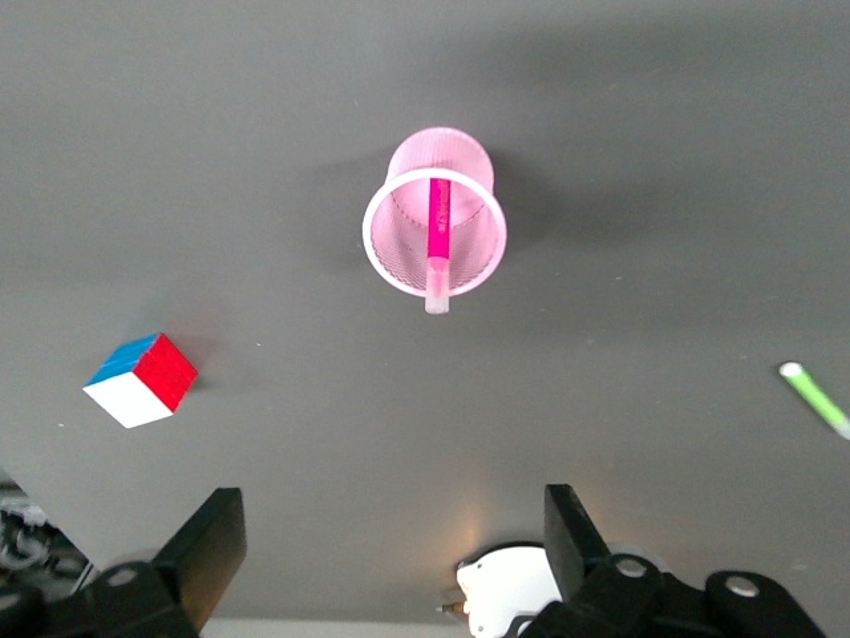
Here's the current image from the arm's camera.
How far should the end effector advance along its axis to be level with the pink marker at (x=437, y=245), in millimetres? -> Moving straight along its axis, the tool tip reaches the level of the pink marker at (x=437, y=245) after 190 mm.
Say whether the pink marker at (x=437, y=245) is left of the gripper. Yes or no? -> no
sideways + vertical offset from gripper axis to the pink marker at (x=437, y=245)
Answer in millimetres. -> The alignment correction needed for the pink marker at (x=437, y=245) in the tool frame is 16 mm right and 99 mm up.
